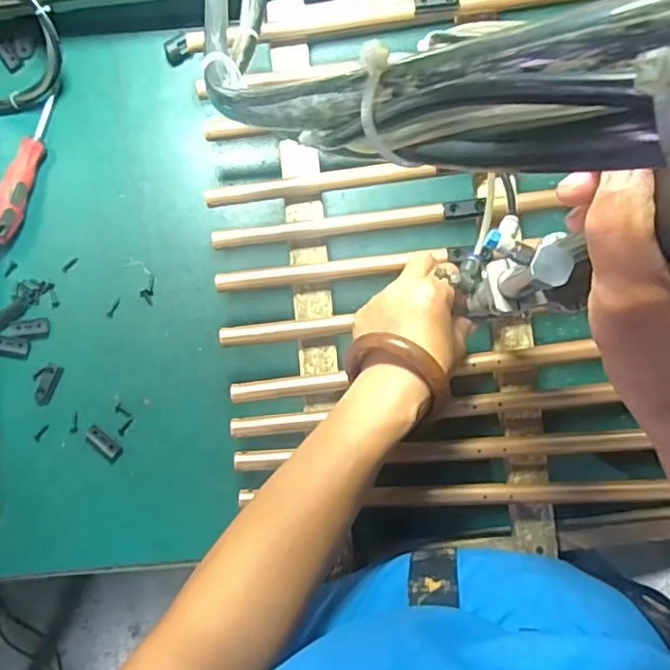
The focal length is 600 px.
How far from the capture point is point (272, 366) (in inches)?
22.46

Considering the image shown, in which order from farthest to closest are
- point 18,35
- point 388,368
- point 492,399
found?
point 18,35
point 492,399
point 388,368

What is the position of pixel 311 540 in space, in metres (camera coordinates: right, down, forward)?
(-0.016, 0.127, 0.366)

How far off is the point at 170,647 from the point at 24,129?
50.8 cm

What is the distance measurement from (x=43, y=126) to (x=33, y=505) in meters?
0.364

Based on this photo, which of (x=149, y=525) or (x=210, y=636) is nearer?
(x=210, y=636)

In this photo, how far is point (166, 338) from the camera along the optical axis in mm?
554

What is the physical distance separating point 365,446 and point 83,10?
18.16 inches

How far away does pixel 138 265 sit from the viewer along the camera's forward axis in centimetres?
55.7

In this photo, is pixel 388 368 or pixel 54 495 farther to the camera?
pixel 54 495

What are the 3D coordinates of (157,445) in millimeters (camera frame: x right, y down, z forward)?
(-170, 105, 553)

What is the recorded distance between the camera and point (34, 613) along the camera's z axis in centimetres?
134.0

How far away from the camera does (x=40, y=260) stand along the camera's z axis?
553 millimetres

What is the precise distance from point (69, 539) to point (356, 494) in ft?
1.120

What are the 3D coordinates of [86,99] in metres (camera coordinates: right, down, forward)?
(-0.241, -0.226, 0.556)

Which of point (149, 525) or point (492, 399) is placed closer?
point (492, 399)

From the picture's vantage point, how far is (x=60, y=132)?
55.2 cm

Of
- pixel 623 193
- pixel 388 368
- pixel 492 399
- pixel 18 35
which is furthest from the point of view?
pixel 18 35

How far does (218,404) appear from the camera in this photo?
558mm

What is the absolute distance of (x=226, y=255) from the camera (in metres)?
0.552

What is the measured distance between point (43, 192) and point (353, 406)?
0.371 m

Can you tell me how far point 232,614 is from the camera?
332 millimetres

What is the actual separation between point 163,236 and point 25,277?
13.8 centimetres
